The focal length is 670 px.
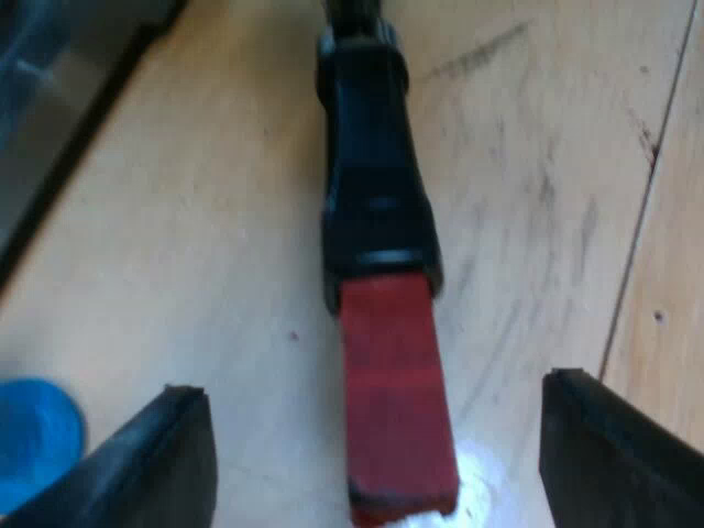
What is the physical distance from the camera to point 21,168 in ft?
0.883

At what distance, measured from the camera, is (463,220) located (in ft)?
0.982

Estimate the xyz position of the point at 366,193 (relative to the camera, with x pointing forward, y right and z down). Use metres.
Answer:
(0.179, 0.002, -0.024)

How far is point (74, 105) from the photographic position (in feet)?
0.945

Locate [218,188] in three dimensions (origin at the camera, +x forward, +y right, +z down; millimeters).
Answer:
(307, -65, -43)

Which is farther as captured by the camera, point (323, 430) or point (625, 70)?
point (625, 70)

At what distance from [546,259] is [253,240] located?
129 mm

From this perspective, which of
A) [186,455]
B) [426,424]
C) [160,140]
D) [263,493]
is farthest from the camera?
[160,140]

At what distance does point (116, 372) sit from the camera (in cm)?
27.3

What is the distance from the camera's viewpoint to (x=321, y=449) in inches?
10.22

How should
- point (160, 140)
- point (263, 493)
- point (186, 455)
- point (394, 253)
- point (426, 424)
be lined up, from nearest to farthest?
point (186, 455) → point (426, 424) → point (394, 253) → point (263, 493) → point (160, 140)

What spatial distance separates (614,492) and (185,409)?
0.063 meters

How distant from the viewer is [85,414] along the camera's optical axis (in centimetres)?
26.6

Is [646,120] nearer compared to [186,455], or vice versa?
[186,455]

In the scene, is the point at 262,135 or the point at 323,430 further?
the point at 262,135

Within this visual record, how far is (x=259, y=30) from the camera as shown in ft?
1.130

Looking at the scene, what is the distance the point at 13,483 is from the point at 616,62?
12.74 inches

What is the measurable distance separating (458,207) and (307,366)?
0.327ft

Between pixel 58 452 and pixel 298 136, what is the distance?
0.170 m

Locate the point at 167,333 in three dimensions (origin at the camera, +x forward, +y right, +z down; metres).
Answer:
(0.280, -0.081, 0.022)

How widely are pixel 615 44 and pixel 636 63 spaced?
0.015 m

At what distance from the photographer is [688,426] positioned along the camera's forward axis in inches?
10.27

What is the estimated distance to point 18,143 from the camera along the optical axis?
264 millimetres
